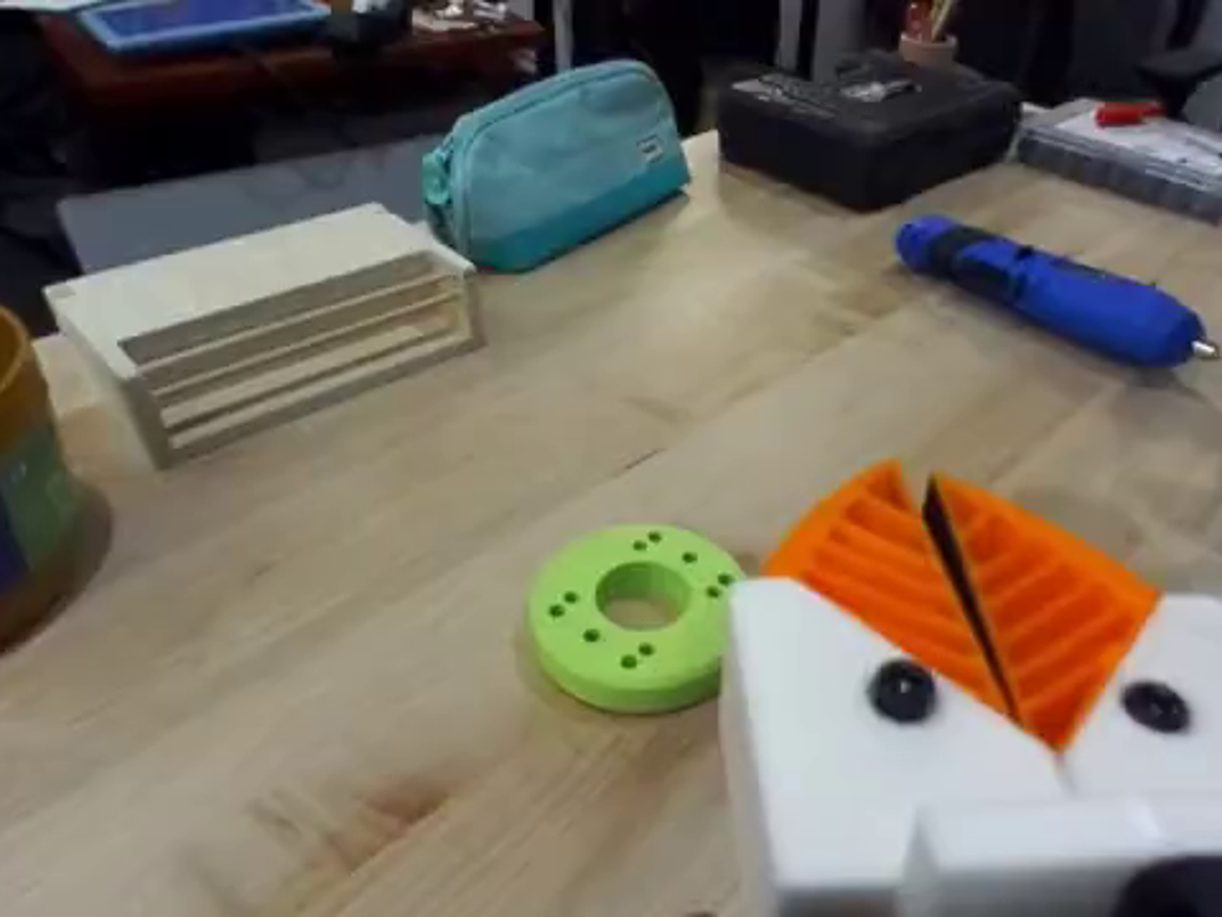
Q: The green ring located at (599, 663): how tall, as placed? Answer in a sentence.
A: I'd say 0.8 inches.
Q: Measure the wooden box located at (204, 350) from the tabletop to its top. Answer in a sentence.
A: It stands 2.1 inches high.
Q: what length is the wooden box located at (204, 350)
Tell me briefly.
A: 7.3 inches, roughly.
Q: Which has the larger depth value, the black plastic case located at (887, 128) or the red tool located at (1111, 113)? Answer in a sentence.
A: The red tool is farther.
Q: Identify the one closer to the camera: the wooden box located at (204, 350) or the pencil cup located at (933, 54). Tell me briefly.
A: The wooden box.
